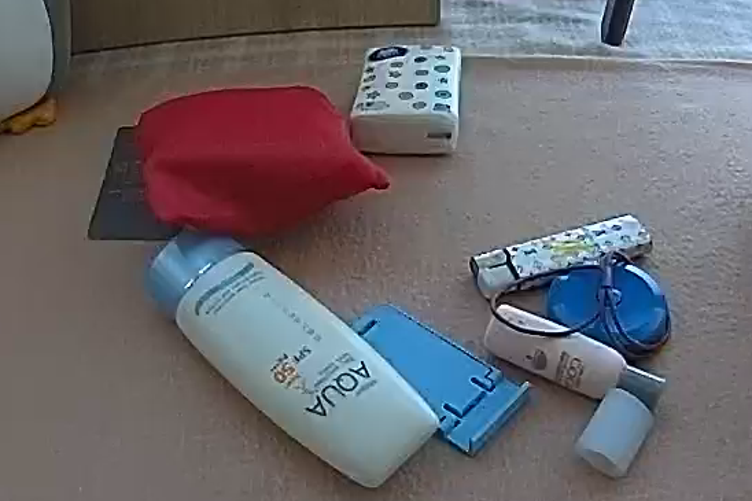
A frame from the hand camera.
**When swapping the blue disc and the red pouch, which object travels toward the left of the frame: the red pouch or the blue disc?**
The blue disc.

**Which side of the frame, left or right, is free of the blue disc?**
Left.

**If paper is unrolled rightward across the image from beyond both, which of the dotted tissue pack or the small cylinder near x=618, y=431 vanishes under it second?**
The small cylinder.

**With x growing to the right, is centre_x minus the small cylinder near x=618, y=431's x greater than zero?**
No.

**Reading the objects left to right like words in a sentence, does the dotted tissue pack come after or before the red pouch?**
After.

